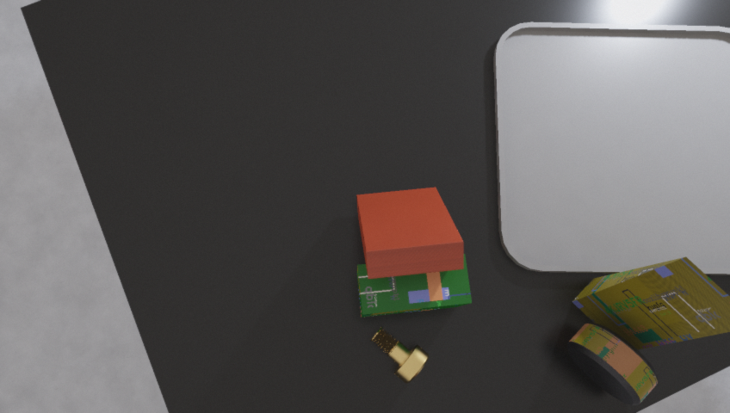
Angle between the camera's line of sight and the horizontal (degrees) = 78°
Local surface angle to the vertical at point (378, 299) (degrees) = 90°
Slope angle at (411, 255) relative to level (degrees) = 35°
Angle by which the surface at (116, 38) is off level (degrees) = 0°
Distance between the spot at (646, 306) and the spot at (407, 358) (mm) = 234 mm
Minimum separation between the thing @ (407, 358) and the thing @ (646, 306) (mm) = 171 mm
